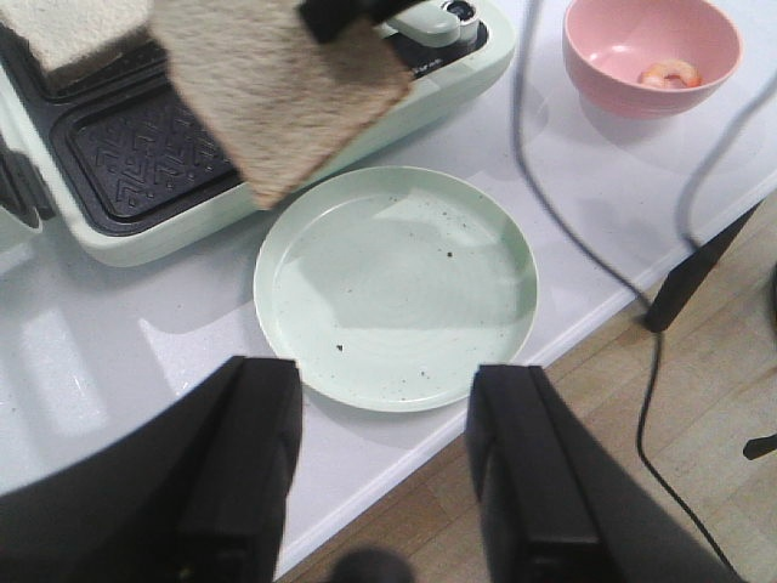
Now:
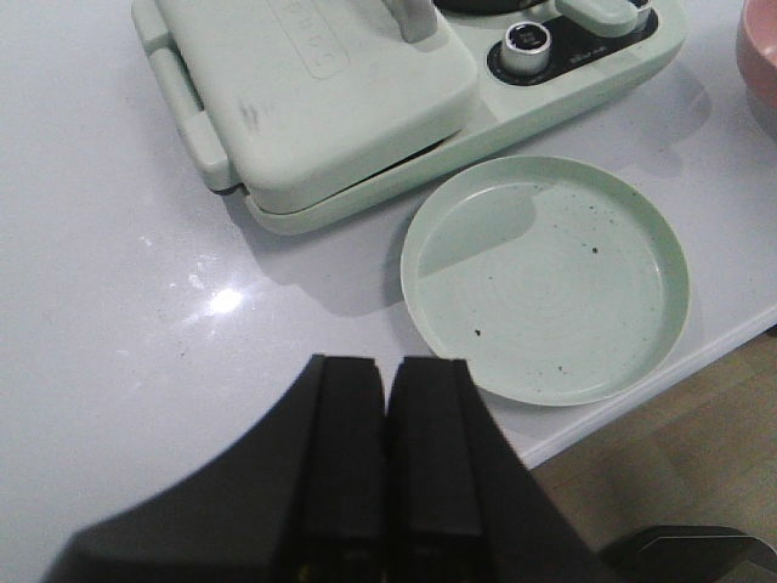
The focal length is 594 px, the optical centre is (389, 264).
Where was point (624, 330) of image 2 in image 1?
[482, 329]
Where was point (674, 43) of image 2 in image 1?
[504, 52]
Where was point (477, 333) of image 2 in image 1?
[339, 348]
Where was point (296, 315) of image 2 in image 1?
[144, 351]
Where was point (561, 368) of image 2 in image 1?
[424, 373]
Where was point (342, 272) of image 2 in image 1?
[195, 301]
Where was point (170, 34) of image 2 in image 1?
out of view
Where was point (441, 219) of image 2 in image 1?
[296, 237]
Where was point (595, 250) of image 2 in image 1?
[450, 254]
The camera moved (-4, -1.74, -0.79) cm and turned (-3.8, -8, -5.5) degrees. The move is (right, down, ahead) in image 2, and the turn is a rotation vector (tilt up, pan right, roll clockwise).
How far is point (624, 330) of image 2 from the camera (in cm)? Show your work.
Match in image 1: (482, 329)
Lens distortion: small
With the camera's turn undone = (482, 329) rotated by (3.8, 8, 5.5) degrees = (564, 304)
Disparity in x = 564 - 624 = -60 px
Pixels from centre = 564 - 389 = 175 px
Depth = (focal length * move right - pixels from centre * move ahead) / disparity = (594 * (-4) - 175 * (-0.79)) / (-60) = (-2376 - (-138.25)) / (-60) = -2237.75 / (-60) = 37.3 cm
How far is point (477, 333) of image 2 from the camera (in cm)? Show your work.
Match in image 1: (339, 348)
Lens distortion: small
With the camera's turn undone = (339, 348) rotated by (3.8, 8, 5.5) degrees = (416, 307)
Disparity in x = 416 - 477 = -61 px
Pixels from centre = 416 - 389 = 27 px
Depth = (focal length * move right - pixels from centre * move ahead) / disparity = (594 * (-4) - 27 * (-0.79)) / (-61) = (-2376 - (-21.33)) / (-61) = -2354.67 / (-61) = 38.6 cm
